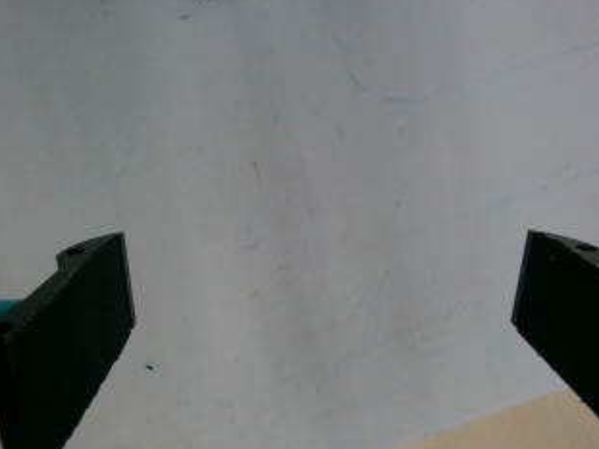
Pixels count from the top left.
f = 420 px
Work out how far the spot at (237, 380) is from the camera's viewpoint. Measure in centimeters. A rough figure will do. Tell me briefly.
Approximately 24 cm.
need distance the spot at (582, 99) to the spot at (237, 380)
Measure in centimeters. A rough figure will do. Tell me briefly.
Approximately 26 cm.
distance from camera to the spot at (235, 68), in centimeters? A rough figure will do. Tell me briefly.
I'd estimate 22 cm.
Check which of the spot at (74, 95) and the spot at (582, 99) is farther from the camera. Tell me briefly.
The spot at (582, 99) is the more distant one.
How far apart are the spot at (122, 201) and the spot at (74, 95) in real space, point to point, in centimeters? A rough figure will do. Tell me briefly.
6 cm or so.
